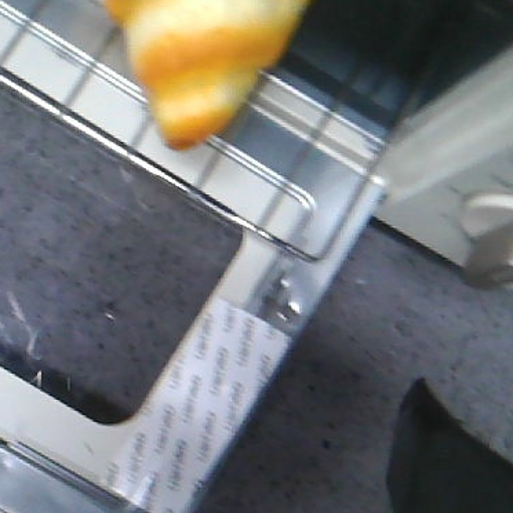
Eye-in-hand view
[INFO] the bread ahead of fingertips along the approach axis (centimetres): 8.6
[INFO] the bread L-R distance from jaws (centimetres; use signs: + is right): 0.8
